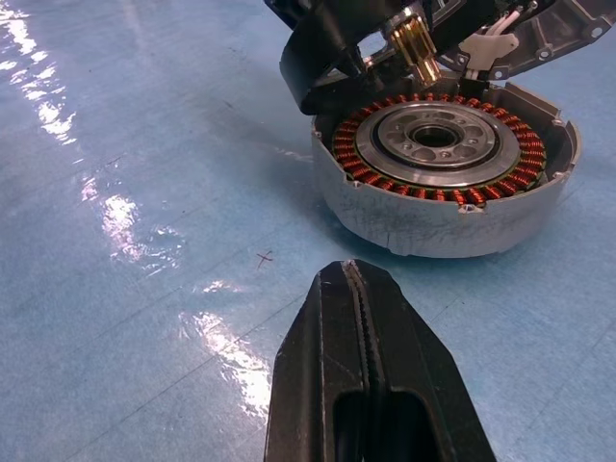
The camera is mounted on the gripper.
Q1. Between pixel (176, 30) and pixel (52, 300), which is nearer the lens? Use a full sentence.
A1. Between pixel (176, 30) and pixel (52, 300), the nearer to the camera turns out to be pixel (52, 300).

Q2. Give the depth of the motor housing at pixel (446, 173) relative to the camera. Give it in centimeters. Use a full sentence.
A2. The motor housing at pixel (446, 173) is at a depth of 13.4 cm.

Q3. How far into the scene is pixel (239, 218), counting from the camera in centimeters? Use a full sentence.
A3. Measured from the camera, pixel (239, 218) is 17.0 cm away.

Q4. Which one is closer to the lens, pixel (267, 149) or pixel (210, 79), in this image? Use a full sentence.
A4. Comparing how far pixel (267, 149) and pixel (210, 79) are from the camera, the nearer is pixel (267, 149).

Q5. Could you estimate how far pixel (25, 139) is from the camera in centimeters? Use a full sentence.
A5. The z-distance from the camera to pixel (25, 139) is 24.0 cm.

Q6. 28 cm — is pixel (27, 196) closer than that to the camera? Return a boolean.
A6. True

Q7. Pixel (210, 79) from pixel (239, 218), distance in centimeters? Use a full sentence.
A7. From pixel (210, 79) to pixel (239, 218) it is 15.3 cm.

